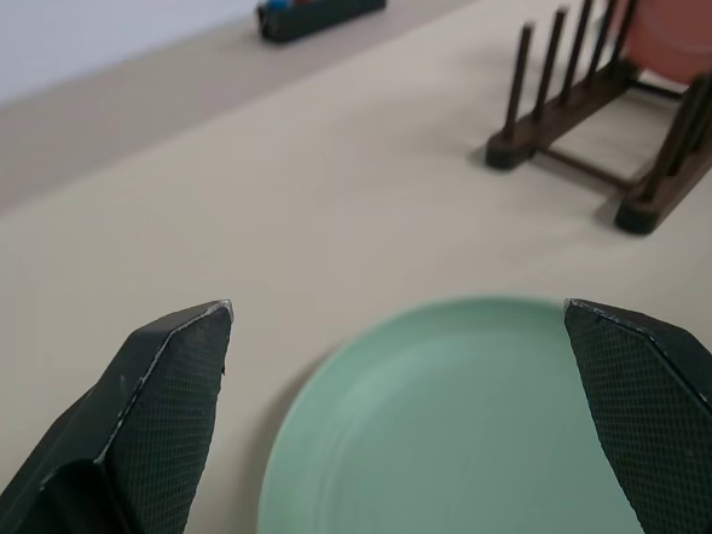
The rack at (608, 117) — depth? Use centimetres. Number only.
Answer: 39.7
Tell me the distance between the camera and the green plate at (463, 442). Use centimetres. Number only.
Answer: 20.1
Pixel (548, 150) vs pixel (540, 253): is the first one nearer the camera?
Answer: Nope.
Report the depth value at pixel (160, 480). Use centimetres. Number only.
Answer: 6.6
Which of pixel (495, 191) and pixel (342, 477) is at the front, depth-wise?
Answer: pixel (342, 477)
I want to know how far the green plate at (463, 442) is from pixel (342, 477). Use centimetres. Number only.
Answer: 5.3
